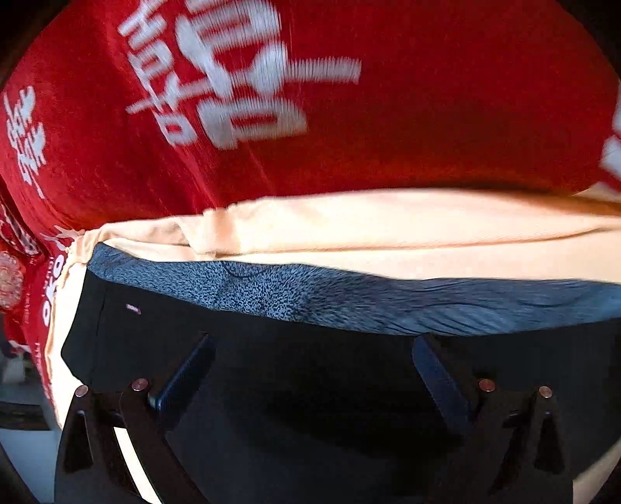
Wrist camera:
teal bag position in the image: Not visible.
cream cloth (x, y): (388, 240)
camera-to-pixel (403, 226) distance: 0.15 m.
